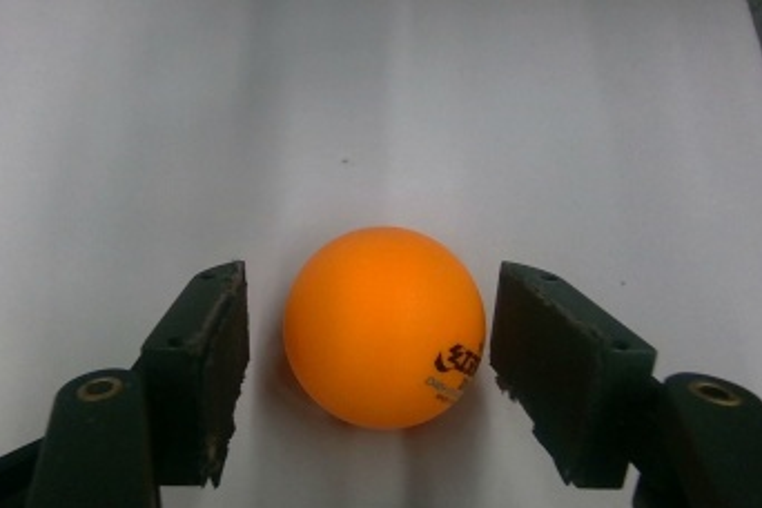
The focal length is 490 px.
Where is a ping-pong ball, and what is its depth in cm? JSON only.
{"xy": [386, 326], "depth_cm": 8.4}
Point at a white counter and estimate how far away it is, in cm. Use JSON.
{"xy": [79, 143], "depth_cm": 13.9}
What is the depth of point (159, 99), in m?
0.142
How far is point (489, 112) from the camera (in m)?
0.138
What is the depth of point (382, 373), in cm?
8.4
